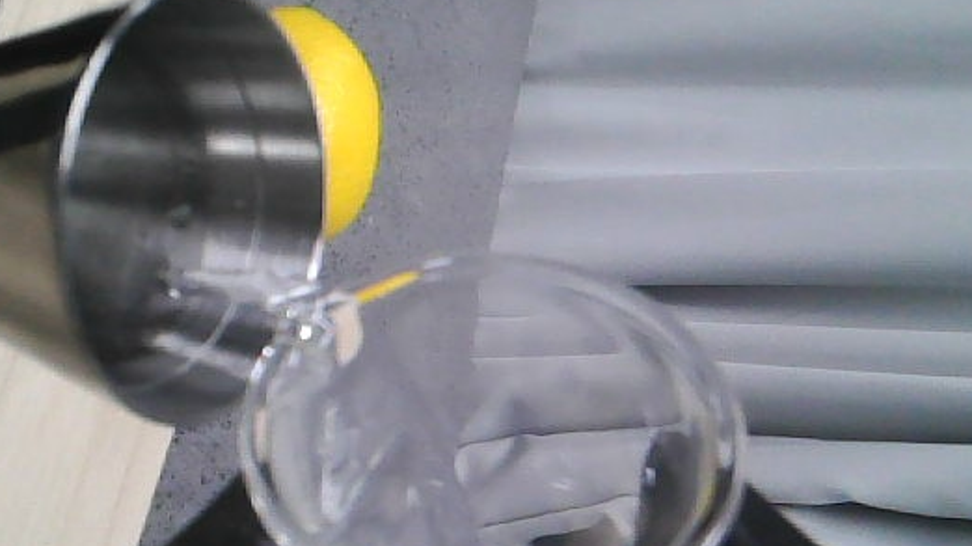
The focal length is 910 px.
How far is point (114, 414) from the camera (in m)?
0.28
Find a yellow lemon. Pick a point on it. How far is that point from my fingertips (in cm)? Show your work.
Where the fingertips would meet: pixel (496, 502), depth ≈ 11.7 cm
Yellow lemon: pixel (341, 79), depth ≈ 29.4 cm
Forward = object depth − fingertip depth = 29.4 − 11.7 = 17.7 cm
Right of the fingertips ≈ -4.9 cm
Down from the fingertips ≈ -8.8 cm
Distance = √(forward² + right² + down²) = √(17.7² + (-4.9)² + (-8.8)²) = 20.4 cm
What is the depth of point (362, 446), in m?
0.11
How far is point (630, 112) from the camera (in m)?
0.73
